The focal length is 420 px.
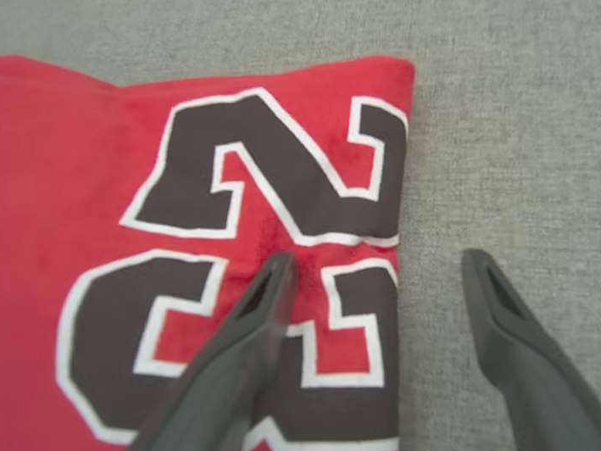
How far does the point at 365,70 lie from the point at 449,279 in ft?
0.202

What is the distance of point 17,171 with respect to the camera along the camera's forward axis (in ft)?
0.459

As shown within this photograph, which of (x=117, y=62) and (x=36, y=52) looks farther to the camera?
(x=36, y=52)

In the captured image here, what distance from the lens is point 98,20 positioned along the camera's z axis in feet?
0.695

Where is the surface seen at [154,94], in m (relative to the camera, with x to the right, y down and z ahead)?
(-0.045, -0.041, 0.140)

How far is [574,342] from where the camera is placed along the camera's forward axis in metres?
0.090

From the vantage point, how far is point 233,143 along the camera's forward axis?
0.118 meters

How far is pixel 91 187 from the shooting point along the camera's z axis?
0.426ft

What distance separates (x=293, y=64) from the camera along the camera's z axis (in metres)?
0.154

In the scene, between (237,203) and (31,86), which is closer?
(237,203)

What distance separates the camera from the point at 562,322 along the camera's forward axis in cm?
9.2

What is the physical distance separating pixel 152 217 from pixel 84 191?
27mm

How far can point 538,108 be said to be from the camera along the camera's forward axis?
115 millimetres

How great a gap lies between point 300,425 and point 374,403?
0.015m

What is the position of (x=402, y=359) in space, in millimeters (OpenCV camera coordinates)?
(25, 34, 102)

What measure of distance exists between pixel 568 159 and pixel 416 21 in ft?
0.243

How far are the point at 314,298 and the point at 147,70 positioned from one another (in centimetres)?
13.0

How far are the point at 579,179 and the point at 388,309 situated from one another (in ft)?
0.211

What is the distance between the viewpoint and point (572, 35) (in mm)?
122

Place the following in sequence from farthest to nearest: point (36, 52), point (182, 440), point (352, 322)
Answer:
point (36, 52), point (352, 322), point (182, 440)

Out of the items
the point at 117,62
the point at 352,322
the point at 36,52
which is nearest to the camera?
the point at 352,322

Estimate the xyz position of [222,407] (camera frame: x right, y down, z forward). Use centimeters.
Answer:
(-1.2, 2.9, 7.0)
